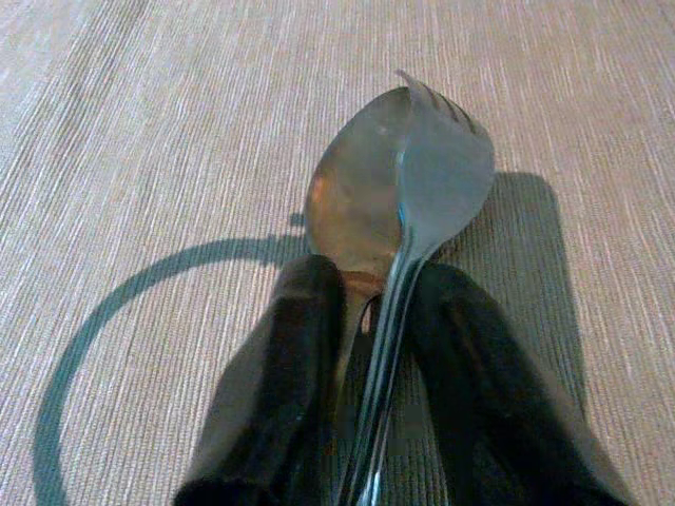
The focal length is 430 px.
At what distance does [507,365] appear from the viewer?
0.06m

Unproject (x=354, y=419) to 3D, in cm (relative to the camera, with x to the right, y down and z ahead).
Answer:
(0.3, 3.5, 8.8)

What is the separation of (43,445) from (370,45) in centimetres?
15.4

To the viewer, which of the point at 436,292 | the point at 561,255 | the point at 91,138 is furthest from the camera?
the point at 91,138

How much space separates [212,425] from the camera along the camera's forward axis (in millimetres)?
63

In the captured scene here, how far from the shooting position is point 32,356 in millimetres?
109

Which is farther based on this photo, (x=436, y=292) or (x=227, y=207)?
(x=227, y=207)

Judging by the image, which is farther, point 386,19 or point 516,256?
point 386,19

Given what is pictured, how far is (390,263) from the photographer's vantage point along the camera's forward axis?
9.9 centimetres

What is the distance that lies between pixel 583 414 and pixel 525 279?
0.105ft

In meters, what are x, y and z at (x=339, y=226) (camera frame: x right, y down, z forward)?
(0.000, -0.006, 0.112)

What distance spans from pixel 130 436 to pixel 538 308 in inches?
3.92

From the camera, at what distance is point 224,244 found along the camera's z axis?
4.70 inches

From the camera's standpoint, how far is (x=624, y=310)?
0.10 m

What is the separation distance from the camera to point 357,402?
89 millimetres

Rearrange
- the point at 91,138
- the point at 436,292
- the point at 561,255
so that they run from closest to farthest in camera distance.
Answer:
the point at 436,292
the point at 561,255
the point at 91,138

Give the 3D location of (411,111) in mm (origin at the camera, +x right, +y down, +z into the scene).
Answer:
(19, -35, 110)

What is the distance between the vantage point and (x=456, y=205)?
0.11m

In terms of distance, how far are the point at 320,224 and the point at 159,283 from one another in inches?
1.83

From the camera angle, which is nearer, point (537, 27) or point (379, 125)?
point (379, 125)

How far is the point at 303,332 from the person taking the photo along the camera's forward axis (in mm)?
72
